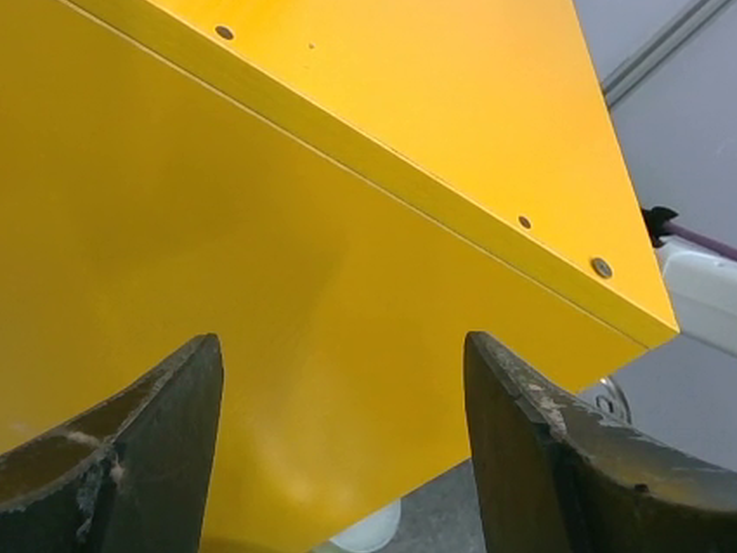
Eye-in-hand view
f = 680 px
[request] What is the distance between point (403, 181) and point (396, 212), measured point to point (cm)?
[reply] 1.1
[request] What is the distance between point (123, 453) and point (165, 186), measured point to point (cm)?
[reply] 12.7
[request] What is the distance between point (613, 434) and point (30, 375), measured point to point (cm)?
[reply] 24.9
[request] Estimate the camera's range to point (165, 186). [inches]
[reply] 7.7
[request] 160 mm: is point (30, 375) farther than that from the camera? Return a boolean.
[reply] true
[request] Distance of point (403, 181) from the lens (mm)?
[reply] 190
